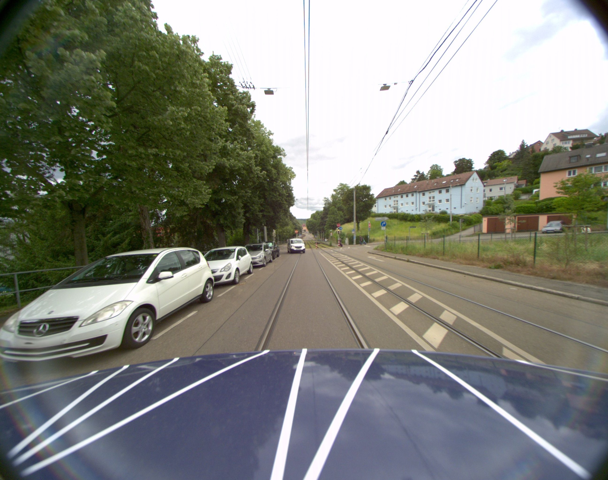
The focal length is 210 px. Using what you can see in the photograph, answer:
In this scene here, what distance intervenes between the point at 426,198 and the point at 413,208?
5.46m

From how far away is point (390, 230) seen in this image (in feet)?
157

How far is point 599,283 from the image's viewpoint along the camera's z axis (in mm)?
6045

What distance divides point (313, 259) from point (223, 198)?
835 centimetres

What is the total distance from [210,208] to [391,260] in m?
15.2

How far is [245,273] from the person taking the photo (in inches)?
386

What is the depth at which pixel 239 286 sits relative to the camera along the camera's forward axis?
847cm

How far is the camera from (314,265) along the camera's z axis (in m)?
13.4

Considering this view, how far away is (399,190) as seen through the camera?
73.8m

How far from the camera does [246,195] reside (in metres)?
19.1

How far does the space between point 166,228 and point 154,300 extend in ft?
80.7

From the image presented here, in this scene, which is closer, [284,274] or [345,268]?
[284,274]

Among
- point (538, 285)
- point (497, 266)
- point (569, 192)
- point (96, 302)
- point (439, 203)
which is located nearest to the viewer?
point (96, 302)

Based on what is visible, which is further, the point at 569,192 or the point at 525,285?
the point at 569,192

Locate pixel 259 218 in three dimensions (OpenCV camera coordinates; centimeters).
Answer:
(-493, -253, 2276)

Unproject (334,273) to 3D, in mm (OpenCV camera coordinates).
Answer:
(1380, 1463, 10189)

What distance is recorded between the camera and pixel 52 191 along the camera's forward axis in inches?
189

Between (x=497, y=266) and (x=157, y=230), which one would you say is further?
(x=157, y=230)

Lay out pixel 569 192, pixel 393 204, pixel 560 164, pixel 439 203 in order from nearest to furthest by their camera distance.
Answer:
1. pixel 569 192
2. pixel 560 164
3. pixel 439 203
4. pixel 393 204

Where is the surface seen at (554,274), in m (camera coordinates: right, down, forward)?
(8.27, 1.08, 7.07)

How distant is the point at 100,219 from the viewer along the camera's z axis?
1374cm

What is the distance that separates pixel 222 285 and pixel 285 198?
18.2 m

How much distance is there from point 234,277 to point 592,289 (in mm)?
11097
